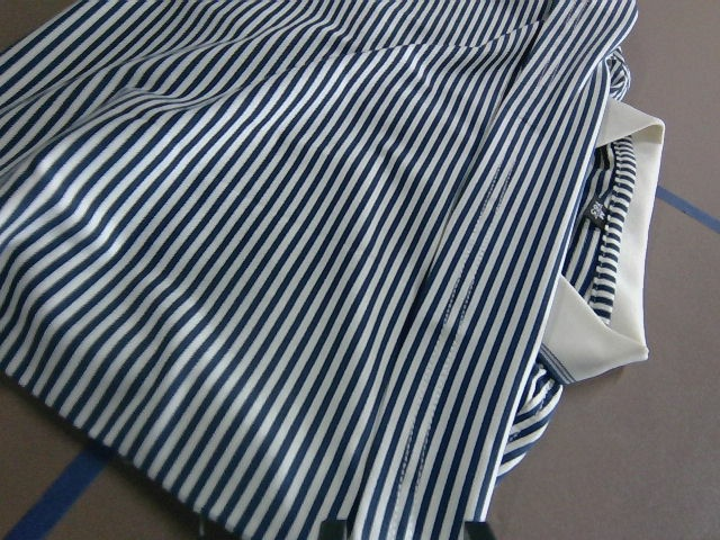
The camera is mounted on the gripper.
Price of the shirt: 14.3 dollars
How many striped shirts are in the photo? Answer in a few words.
One striped shirt
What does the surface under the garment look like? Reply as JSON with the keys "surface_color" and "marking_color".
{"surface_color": "brown", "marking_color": "blue"}
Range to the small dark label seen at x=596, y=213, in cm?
around 26.4cm
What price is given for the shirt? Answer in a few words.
14.3 dollars
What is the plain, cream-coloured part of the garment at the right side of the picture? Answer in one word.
Collar
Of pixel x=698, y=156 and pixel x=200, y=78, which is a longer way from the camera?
pixel x=698, y=156
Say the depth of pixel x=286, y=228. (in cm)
around 23.1cm
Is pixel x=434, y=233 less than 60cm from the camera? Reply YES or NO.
YES
